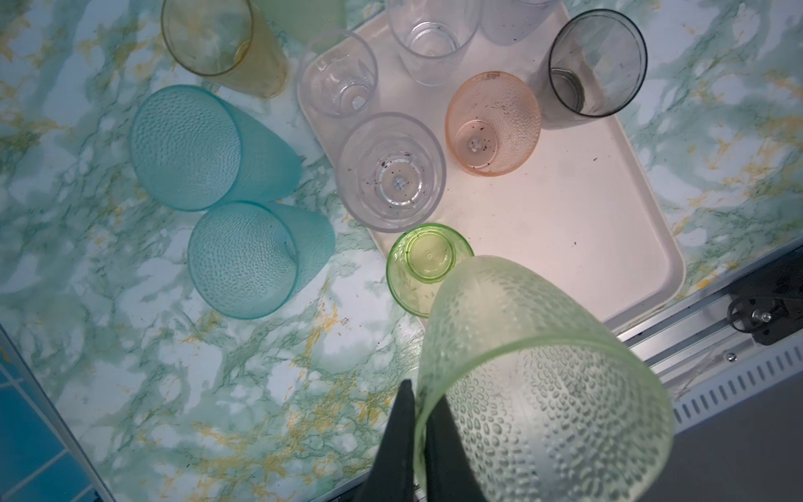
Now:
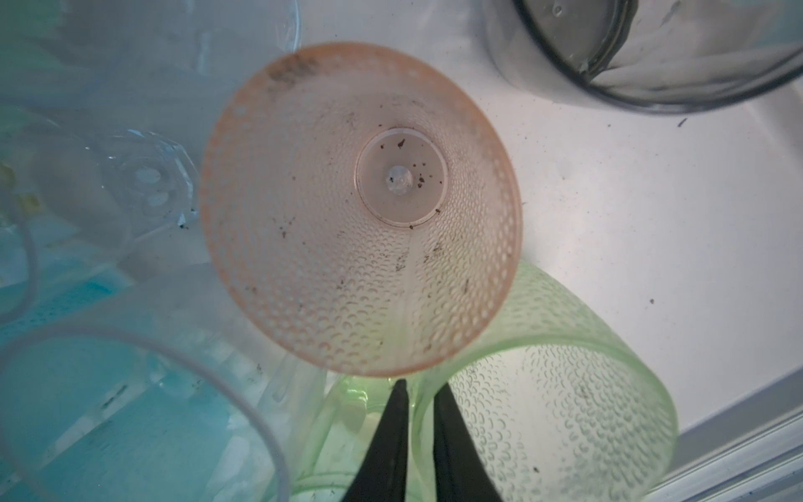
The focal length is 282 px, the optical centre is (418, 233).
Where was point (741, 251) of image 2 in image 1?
[615, 227]
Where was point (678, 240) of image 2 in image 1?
[590, 213]
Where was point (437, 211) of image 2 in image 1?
[488, 164]
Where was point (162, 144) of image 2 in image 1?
[371, 92]
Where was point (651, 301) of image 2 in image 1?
[575, 243]
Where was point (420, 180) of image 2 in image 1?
[485, 147]
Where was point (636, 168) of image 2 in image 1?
[576, 173]
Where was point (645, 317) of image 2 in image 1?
[571, 252]
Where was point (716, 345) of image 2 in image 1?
[602, 278]
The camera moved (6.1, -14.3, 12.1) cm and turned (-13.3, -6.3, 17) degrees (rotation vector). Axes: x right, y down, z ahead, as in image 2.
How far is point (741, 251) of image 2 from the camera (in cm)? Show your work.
In image 1: (615, 227)
Lens distortion: small
Corrected for the turn = (615, 227) rotated by (13.3, 6.3, -17) degrees = (656, 84)
Parallax in y = 84 - 251 = -167 px
Pixels from centre = 84 - 233 = -149 px
Depth = (focal length · move down - pixels from centre · move ahead) / parallax = (282 · (-14.3) - (-149) · 12.1) / (-167) = (-4032.6 - (-1802.9)) / (-167) = -2229.7 / (-167) = 13.4 cm
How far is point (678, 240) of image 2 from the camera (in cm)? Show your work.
In image 1: (590, 213)
Lens distortion: small
Corrected for the turn = (590, 213) rotated by (13.3, 6.3, -17) degrees = (624, 78)
Parallax in y = 78 - 240 = -162 px
Pixels from centre = 78 - 233 = -155 px
Depth = (focal length · move down - pixels from centre · move ahead) / parallax = (282 · (-14.3) - (-155) · 12.1) / (-162) = (-4032.6 - (-1875.5)) / (-162) = -2157.1 / (-162) = 13.3 cm
